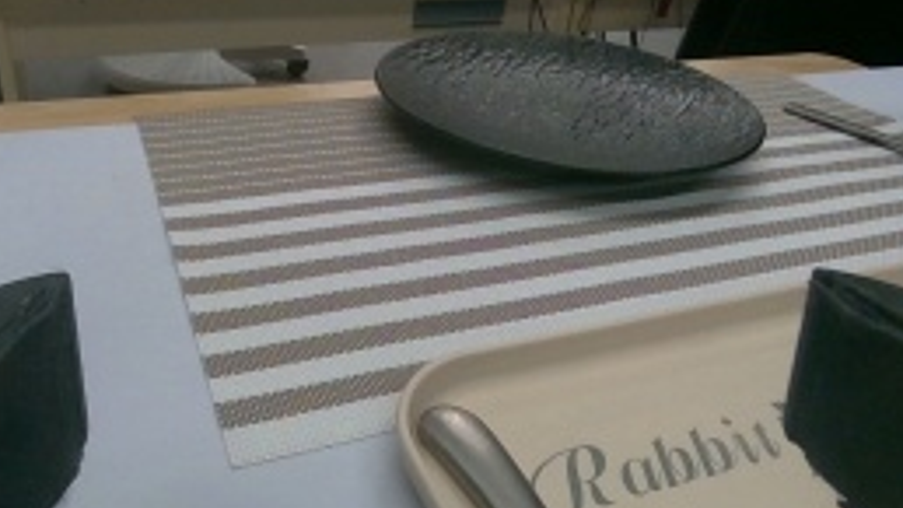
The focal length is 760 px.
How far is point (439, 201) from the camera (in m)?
0.345
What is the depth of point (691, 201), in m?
0.361
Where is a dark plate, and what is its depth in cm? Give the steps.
Location: (568, 103)
Endpoints: (381, 64), (762, 140)
Span in pixels = √((762 − 381)² + (140 − 64)²) = 389 px
True span ≈ 20.0 cm
Depth = focal length × true span ÷ span in pixels = 760 × 20.0 ÷ 389 = 39.1 cm
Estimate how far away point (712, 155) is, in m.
0.360
